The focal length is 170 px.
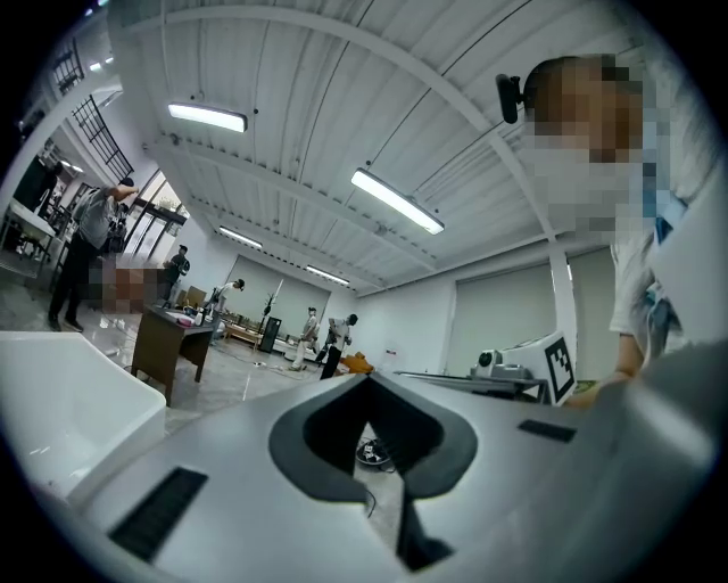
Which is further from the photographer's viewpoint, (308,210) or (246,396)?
(308,210)

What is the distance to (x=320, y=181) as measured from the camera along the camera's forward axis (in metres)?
2.033

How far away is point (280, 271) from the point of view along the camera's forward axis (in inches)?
186.81

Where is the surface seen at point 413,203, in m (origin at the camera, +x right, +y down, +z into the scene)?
(0.510, -0.908, 1.660)

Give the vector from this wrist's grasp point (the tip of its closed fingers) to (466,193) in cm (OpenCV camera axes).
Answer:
(114.1, -114.1, 150.8)

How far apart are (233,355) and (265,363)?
0.713 metres

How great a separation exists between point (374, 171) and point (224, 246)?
492.1 cm

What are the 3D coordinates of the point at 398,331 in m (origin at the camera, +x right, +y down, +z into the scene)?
(0.717, 0.907, 3.547)

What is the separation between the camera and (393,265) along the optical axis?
378.0 cm

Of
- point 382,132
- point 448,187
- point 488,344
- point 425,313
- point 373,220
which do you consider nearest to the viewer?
point 382,132

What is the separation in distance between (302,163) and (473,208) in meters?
2.198

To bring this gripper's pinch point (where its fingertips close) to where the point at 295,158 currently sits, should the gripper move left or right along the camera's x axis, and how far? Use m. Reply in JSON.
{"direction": "left", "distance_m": 0.870}

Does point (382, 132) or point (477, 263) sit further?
point (477, 263)

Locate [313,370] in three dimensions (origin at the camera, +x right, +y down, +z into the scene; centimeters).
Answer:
(-137.0, 216.3, 420.3)

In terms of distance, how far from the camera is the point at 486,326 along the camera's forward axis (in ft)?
7.003

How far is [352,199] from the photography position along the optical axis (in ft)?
7.324

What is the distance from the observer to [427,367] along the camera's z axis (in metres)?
2.597

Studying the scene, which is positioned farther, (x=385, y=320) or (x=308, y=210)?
(x=385, y=320)

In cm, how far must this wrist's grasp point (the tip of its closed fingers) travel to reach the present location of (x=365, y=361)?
438.9

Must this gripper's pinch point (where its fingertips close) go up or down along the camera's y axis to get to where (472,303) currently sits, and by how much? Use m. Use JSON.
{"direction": "down", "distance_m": 0.172}

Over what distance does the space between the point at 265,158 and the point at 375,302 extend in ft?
13.267

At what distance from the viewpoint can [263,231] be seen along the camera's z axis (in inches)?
140.78

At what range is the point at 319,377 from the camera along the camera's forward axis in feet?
12.268

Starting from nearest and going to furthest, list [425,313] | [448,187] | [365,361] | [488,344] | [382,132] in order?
[382,132], [448,187], [488,344], [425,313], [365,361]

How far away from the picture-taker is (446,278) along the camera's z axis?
9.972ft

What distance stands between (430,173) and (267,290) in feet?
15.854

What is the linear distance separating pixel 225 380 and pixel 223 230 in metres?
3.427
